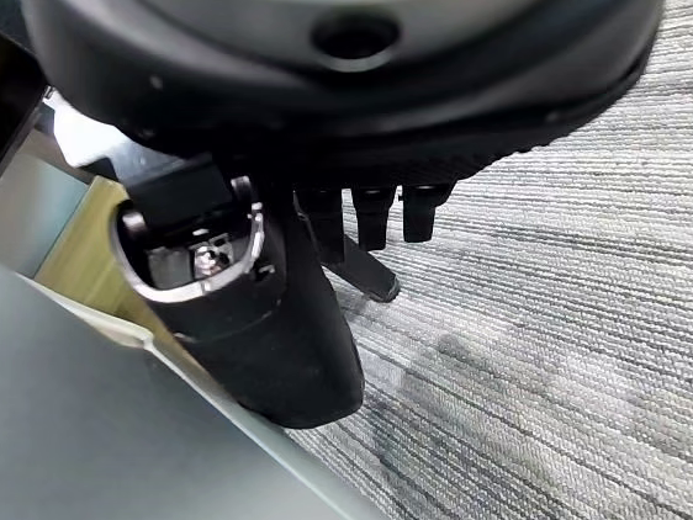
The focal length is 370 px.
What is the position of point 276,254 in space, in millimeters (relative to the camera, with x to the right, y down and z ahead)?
(-14, -1, 72)

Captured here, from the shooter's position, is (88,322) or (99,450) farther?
(88,322)

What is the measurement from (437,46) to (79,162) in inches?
2.72

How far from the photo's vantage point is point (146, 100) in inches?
2.01

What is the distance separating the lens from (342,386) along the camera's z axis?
129mm

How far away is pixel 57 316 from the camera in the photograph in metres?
0.09

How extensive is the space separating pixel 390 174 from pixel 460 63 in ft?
0.08

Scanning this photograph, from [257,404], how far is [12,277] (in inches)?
3.34

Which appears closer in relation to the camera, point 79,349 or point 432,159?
point 432,159

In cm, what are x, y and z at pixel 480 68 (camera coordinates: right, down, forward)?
(1.6, -2.3, 4.8)

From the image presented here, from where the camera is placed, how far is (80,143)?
0.07m

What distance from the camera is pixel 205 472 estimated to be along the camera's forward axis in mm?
80

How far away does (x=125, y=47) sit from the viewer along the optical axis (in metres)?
0.04

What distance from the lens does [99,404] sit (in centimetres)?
7.9

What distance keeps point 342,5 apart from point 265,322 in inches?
2.29

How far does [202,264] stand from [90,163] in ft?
0.10

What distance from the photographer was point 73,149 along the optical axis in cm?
7.2

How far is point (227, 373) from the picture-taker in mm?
98

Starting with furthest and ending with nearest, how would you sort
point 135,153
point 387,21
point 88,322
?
point 88,322, point 135,153, point 387,21

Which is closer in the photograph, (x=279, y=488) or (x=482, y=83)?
(x=482, y=83)

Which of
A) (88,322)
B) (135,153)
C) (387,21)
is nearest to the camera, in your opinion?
(387,21)

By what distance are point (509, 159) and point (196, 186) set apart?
35.3 centimetres

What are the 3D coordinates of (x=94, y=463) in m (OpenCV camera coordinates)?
(-0.046, 0.037, 0.063)
